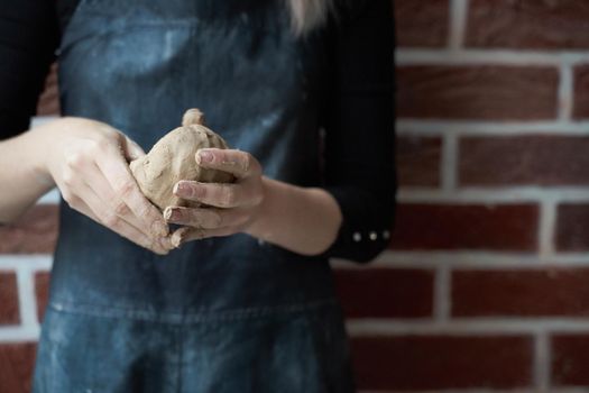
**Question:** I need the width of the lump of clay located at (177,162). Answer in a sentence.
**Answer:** To fit around the lump of clay located at (177,162), the fingers should spread 9cm.

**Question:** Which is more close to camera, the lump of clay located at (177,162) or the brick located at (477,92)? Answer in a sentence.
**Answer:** Between the lump of clay located at (177,162) and the brick located at (477,92), the one that comes first in depth is the lump of clay.

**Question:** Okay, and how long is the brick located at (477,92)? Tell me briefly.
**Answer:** Lengthwise, the brick located at (477,92) comes in at around 22cm.

